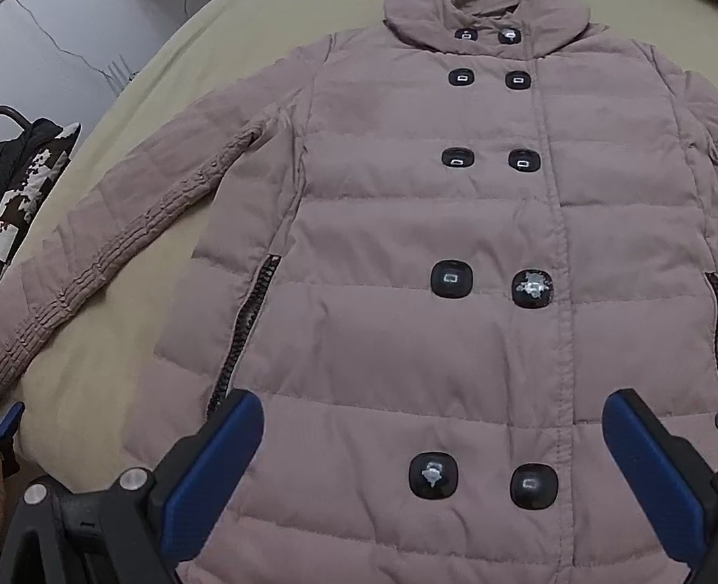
Q: How far is the mauve hooded puffer coat at (497, 242) from where the picture was taken?
A: Approx. 24.0 cm
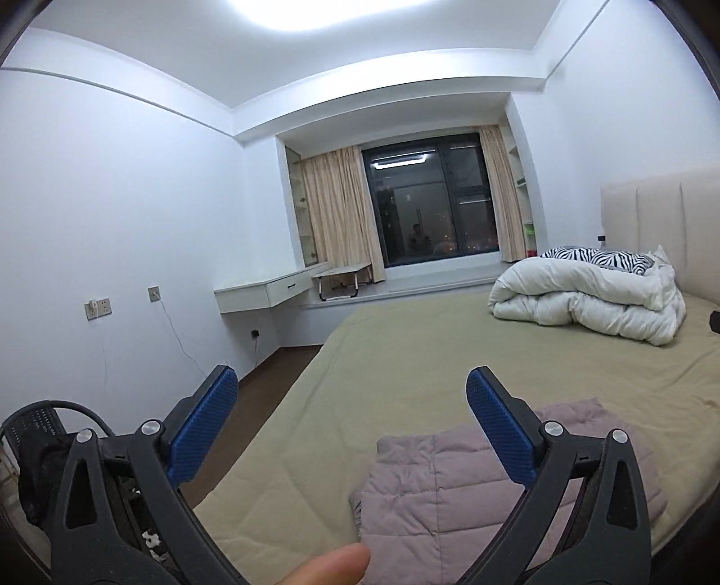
Q: How far is the white duvet at (585, 297) from where the picture was taken?
A: Approx. 72.7 cm
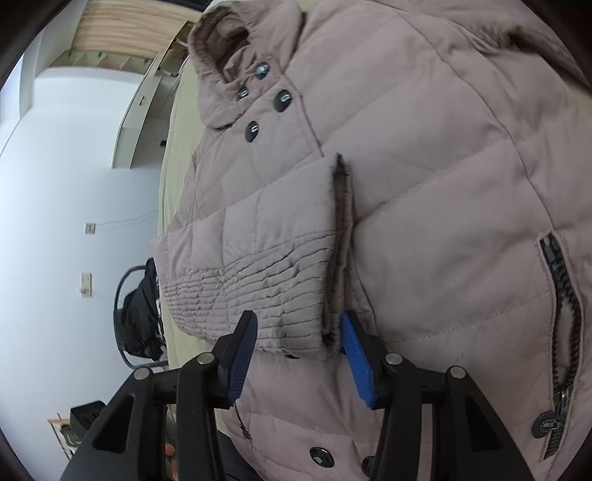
Q: How far is point (314, 245) from where the picture was taken?
A: Approx. 12.6 cm
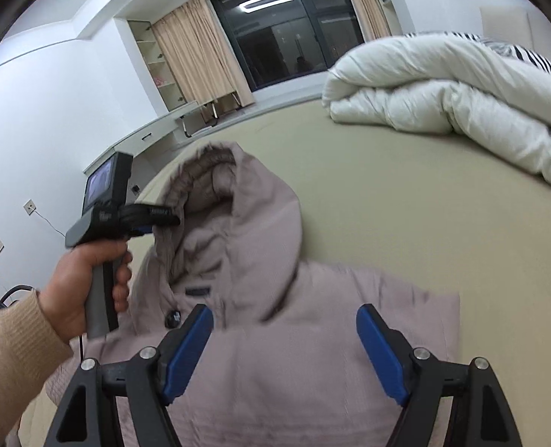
Q: How far is the bed at (432, 208) from where the picture was taken?
A: Approx. 25.8 cm
